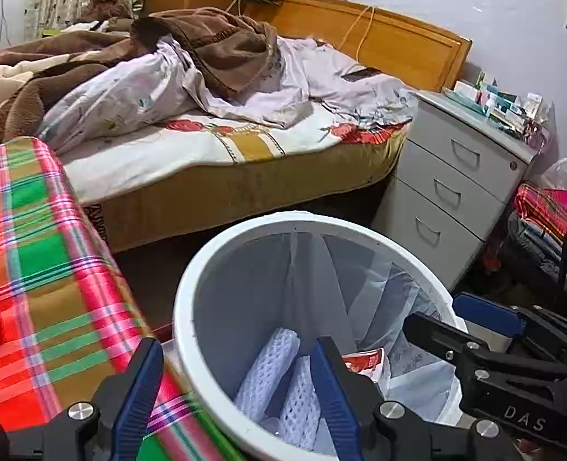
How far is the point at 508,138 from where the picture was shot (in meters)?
0.816

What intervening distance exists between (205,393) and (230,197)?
22.97 inches

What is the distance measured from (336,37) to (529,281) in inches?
54.39

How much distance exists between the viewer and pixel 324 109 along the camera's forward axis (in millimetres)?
1097

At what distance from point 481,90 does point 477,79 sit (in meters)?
0.113

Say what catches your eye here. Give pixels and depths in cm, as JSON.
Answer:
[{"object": "plaid-covered table", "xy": [50, 284], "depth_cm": 20.7}]

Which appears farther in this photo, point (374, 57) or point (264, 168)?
point (374, 57)

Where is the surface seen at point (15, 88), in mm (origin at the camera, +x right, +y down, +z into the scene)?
(-627, -365, 578)

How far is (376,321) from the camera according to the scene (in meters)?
0.354

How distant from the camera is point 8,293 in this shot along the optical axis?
0.189m

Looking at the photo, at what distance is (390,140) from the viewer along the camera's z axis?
3.339 feet

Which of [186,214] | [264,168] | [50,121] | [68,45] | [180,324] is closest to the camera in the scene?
[180,324]

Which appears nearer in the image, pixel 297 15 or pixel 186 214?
pixel 186 214

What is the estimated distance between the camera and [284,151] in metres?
0.782

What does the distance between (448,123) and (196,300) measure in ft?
3.064

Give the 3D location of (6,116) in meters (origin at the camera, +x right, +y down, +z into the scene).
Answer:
(-0.494, -0.226, 0.443)

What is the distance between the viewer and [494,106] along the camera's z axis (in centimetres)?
93.8

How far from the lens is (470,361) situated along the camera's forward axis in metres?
0.135
